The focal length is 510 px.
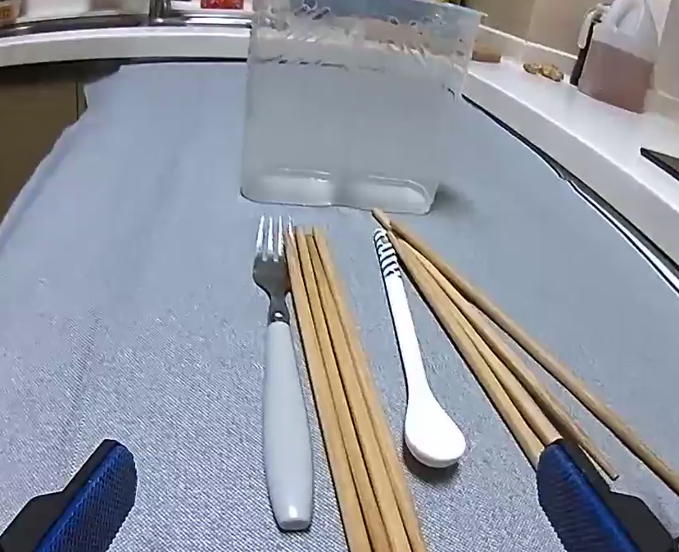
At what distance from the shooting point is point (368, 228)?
33.8cm

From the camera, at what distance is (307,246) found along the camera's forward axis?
0.297 m

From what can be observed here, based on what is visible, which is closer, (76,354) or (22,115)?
(76,354)

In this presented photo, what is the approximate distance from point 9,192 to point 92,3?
632 millimetres

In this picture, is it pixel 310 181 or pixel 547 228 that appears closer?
pixel 310 181

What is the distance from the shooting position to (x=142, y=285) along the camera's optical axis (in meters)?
0.250

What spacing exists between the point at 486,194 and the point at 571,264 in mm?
110

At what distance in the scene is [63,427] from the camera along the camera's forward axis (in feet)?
0.552

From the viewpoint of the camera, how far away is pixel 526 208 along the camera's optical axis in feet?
1.339

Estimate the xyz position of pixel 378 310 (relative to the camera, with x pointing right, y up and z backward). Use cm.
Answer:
(2.1, -1.8, -26.2)

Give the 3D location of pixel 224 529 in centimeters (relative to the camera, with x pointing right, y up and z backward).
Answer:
(-3.9, -8.4, -14.9)

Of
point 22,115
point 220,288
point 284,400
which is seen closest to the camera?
point 284,400

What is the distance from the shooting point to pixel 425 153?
35.2 centimetres

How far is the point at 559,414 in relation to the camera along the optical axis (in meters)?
0.206

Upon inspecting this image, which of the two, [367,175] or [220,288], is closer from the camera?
[220,288]

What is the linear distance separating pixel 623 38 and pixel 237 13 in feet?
2.832

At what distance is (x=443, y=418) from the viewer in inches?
7.56

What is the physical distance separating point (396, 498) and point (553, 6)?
1.011 meters

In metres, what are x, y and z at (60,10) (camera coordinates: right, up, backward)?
(-0.722, 0.701, -1.031)

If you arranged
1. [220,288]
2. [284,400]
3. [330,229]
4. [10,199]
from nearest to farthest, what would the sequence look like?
[284,400], [220,288], [330,229], [10,199]

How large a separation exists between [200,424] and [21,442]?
73mm

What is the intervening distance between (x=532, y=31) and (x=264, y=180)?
81.4 centimetres

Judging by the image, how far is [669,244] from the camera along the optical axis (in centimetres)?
34.8
